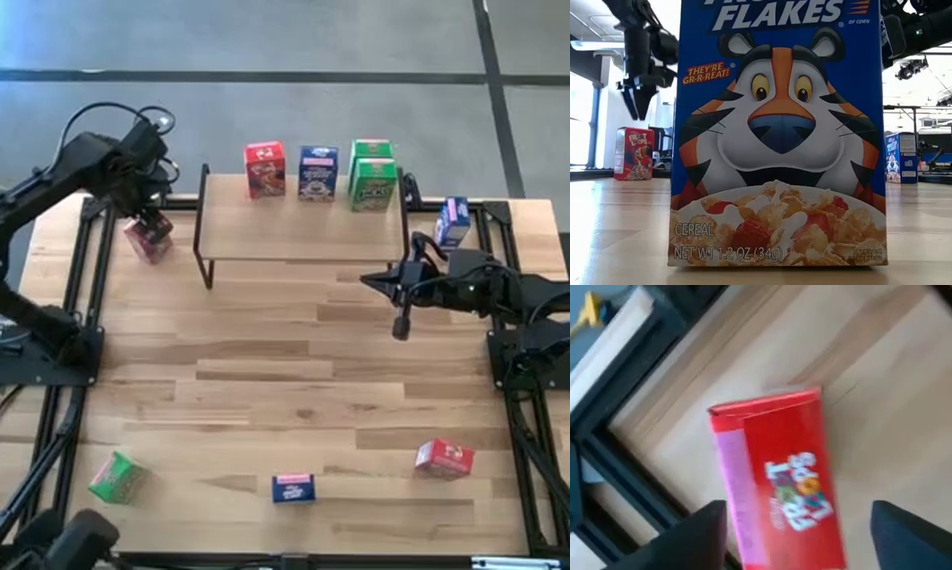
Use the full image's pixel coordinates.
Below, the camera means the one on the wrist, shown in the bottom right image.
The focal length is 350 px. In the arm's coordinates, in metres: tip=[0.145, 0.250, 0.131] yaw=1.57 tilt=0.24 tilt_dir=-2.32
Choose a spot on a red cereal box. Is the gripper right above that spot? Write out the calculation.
Red cereal box: pixel (779, 480)
Where the gripper would land: (807, 505)
Offset right in the image ≈ -0.010 m
Offset up in the image ≈ 0.008 m
Image right, in the arm's axes = (cos(yaw), sin(yaw)) = (cos(1.57), sin(1.57)) = (0.001, 1.000)
Image up, in the arm's axes = (-sin(yaw), cos(yaw)) = (-1.000, 0.001)
Move = offset right * image right + offset up * image up = -0.010 * (0.001, 1.000) + 0.008 * (-1.000, 0.001) = (-0.008, -0.010) m
Goal = tip + move = (0.145, 0.250) + (-0.008, -0.010) = (0.137, 0.240) m
Distance to move = sqrt((-0.008)^2 + (-0.010)^2) = 0.013 m
Lined up (within 0.02 m)? 0.013 < 0.02, so yes
